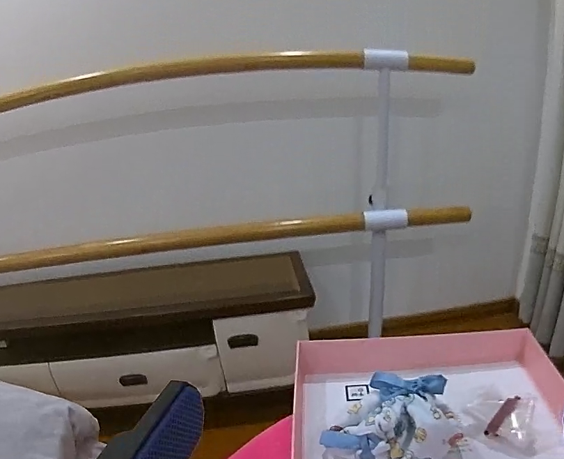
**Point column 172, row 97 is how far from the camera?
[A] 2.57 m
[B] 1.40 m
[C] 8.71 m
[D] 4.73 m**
B

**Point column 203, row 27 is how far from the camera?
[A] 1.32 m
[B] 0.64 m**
A

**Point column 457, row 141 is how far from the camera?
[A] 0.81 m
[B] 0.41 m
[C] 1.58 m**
C

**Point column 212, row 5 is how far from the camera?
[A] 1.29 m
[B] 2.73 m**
A

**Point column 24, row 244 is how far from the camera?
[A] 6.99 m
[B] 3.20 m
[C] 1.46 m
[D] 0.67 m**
C

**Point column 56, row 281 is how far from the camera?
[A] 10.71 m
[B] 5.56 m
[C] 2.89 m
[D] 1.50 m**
D

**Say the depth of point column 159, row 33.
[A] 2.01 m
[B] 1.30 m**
B

